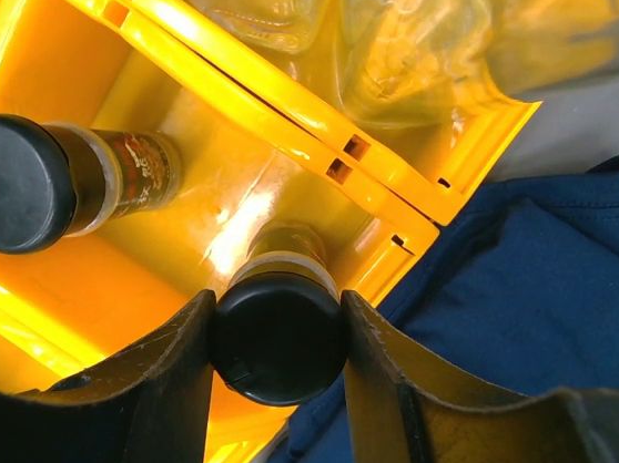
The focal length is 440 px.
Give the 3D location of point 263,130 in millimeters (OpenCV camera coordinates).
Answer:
(-15, -33, 143)

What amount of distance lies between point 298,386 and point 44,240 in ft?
0.276

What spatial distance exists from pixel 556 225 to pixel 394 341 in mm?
132

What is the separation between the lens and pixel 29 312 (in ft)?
0.516

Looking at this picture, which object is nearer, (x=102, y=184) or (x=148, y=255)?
(x=102, y=184)

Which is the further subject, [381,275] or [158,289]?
[158,289]

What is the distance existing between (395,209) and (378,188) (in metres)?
0.014

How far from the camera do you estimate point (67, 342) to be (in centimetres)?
15.9

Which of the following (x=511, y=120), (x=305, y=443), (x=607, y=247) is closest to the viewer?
(x=511, y=120)

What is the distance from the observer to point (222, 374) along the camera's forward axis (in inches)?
3.06

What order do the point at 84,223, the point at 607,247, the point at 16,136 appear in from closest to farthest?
the point at 16,136 < the point at 84,223 < the point at 607,247

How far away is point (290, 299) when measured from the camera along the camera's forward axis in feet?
0.382

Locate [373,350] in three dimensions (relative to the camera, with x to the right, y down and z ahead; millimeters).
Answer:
(14, 25, 93)

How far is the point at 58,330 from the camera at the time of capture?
0.158 m

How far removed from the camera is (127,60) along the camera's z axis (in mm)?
209

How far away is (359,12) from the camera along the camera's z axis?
0.523 ft

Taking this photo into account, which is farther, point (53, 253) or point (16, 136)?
point (53, 253)

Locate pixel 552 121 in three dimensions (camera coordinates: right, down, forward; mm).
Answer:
(117, -53, 213)

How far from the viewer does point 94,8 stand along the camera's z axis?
0.447 feet

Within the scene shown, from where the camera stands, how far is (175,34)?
0.448 ft

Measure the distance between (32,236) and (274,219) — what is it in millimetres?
122

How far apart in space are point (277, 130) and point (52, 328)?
11.2 cm

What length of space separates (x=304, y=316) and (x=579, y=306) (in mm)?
148
